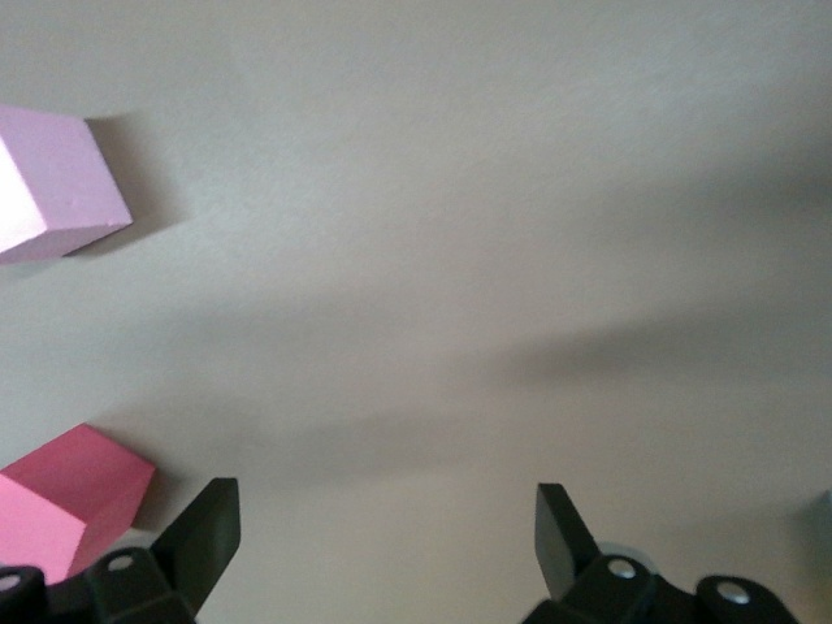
To be level with the pink block at pixel (70, 497), the gripper must still advance 0.120 m.
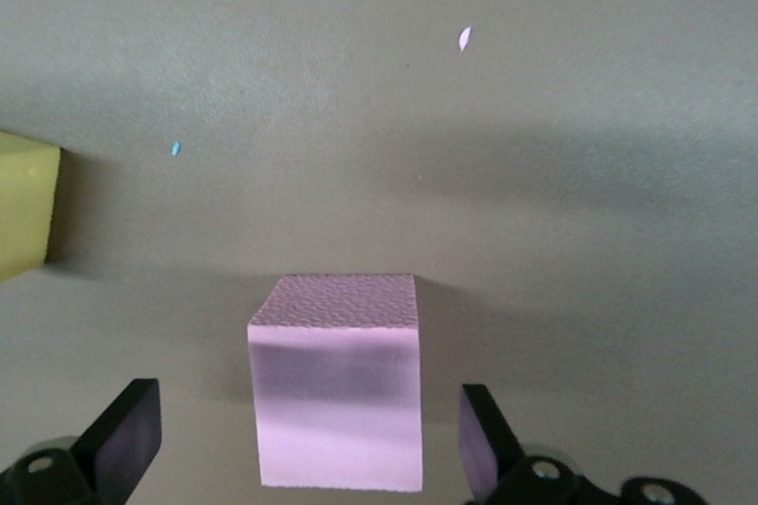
To be level with the pink block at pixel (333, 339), the gripper must still advance 0.014 m.
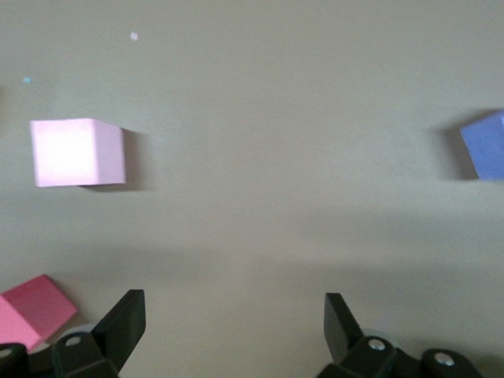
To be level with the pebbled blue foam cube at pixel (482, 135), the gripper must still advance 0.160 m.
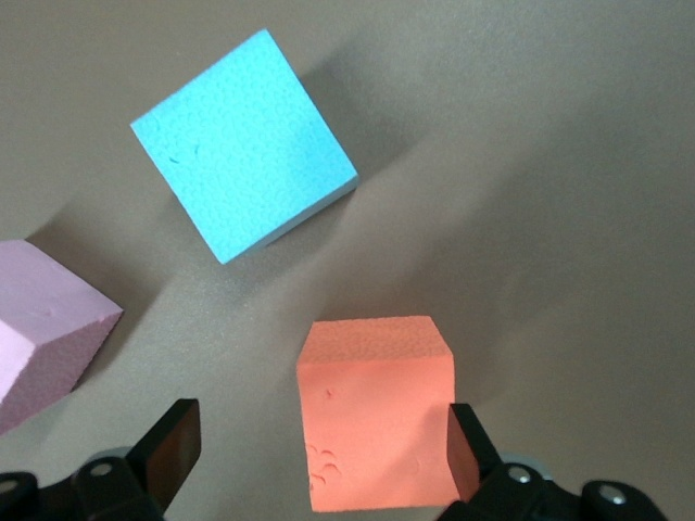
To be level with the pink block at pixel (57, 319), the gripper must still advance 0.018 m.
